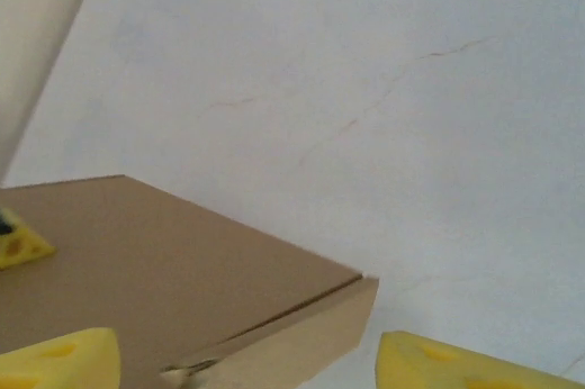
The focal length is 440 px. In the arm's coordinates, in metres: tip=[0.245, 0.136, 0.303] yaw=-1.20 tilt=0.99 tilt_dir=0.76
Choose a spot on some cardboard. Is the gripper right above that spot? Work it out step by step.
Cardboard: at (215, 305)
Spot straight below the gripper: (442, 376)
Offset right in the image ≈ -0.078 m
Offset up in the image ≈ 0.030 m
Image right, in the arm's axes = (cos(yaw), sin(yaw)) = (cos(-1.20), sin(-1.20)) = (0.362, -0.932)
Image up, in the arm's axes = (-sin(yaw), cos(yaw)) = (0.932, 0.362)
Move = offset right × image right + offset up × image up = -0.078 × (0.362, -0.932) + 0.030 × (0.932, 0.362) = (0.000, 0.084) m
New position = tip + move = (0.245, 0.136) + (0.000, 0.084) = (0.245, 0.220) m
Length of the move = √(0.000² + 0.084²) = 0.084 m
Lined up (within 0.02 m)? 0.084 ≥ 0.02, so no
